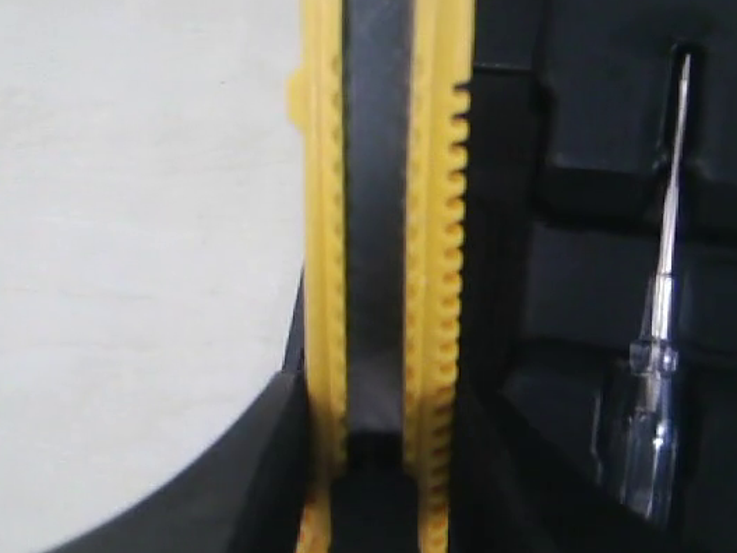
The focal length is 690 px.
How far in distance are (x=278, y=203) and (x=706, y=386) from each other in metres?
0.118

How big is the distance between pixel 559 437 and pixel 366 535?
0.209 feet

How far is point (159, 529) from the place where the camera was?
0.225ft

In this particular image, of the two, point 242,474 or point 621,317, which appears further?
point 621,317

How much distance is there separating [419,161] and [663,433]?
94mm

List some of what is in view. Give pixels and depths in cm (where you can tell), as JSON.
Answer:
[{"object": "yellow-black utility knife", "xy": [377, 198], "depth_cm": 9.8}, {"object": "clear-handled tester", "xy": [646, 407]}]

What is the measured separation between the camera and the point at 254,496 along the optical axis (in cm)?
7.7

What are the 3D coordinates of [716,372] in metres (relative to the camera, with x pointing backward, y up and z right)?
(-0.156, -0.021, 0.077)

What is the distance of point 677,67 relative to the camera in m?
0.150

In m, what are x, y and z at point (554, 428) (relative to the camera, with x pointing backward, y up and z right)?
(-0.156, -0.034, 0.042)

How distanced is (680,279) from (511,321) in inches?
1.54

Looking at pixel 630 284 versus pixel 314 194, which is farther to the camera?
pixel 630 284

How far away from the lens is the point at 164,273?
20.3 centimetres

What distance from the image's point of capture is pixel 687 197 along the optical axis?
0.500 feet

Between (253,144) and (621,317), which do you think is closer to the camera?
(621,317)

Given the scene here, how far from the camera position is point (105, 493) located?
0.194 m

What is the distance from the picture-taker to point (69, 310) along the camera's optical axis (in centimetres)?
20.7

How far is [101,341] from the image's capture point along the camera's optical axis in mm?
203
